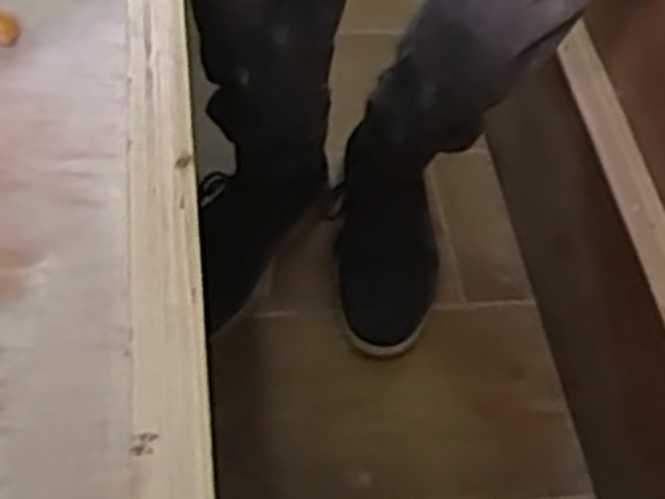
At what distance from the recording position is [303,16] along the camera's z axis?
2.453ft

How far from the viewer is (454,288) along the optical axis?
976 mm

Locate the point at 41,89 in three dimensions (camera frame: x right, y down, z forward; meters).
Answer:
(-0.181, -0.100, 0.588)

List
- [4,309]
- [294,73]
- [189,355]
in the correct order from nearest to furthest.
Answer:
[189,355] → [4,309] → [294,73]

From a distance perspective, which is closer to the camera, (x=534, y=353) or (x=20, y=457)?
(x=20, y=457)

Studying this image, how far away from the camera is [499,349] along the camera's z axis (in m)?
0.953

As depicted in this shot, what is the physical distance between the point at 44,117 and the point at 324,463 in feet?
1.408

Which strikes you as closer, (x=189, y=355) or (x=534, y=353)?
(x=189, y=355)

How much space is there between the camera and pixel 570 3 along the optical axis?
69.5cm

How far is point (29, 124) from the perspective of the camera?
572 millimetres

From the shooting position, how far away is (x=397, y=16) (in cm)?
137.7

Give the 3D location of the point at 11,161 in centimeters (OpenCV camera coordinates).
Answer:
(-18.8, -5.2, 55.2)

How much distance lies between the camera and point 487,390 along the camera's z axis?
0.920 metres

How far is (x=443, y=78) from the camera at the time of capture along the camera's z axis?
2.581 feet

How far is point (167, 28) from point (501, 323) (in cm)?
52.7

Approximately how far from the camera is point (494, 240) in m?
1.035

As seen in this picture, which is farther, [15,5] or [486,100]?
[486,100]

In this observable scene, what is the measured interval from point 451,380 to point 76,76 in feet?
1.603

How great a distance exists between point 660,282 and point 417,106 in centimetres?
24.0

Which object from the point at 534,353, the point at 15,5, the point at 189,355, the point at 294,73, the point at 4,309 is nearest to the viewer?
the point at 189,355

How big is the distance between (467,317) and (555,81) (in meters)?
0.244

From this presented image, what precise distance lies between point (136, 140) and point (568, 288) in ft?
1.737

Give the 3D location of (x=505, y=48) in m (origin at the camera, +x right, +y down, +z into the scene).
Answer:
(0.131, -0.153, 0.740)
